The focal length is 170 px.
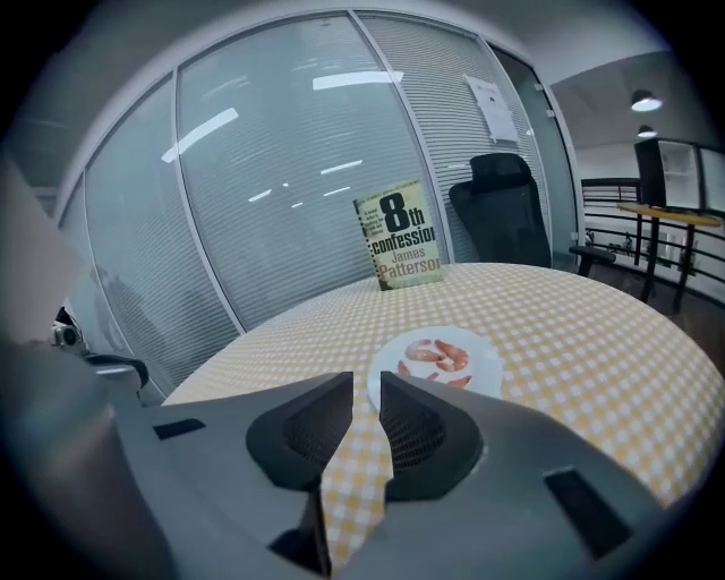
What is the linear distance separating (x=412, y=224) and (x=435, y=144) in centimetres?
64.4

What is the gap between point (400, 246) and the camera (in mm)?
409

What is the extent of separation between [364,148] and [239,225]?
0.613 metres

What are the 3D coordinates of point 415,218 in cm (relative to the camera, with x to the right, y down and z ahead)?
(11.7, -16.4, 36.8)

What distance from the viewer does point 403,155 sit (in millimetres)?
638

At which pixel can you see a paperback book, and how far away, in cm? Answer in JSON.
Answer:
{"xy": [403, 240], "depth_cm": 39.9}

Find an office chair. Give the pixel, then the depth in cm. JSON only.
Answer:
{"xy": [504, 211], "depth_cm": 63.1}

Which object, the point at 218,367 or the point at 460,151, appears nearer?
the point at 218,367

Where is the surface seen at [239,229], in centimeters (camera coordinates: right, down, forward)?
(-52.0, -25.1, 60.2)

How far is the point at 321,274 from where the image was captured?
0.723 meters

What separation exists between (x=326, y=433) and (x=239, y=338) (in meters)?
0.586

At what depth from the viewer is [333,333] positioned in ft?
1.135

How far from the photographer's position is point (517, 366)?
14.0 cm

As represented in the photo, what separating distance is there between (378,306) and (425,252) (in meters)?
0.171

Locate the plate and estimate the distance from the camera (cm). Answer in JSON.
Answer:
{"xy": [488, 366], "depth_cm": 15.3}

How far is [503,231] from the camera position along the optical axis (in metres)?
0.654

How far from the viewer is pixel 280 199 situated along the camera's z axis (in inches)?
23.81

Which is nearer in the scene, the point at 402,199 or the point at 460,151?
the point at 402,199

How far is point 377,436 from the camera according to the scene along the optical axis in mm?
133

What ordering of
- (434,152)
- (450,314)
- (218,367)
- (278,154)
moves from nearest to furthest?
(450,314) < (218,367) < (278,154) < (434,152)
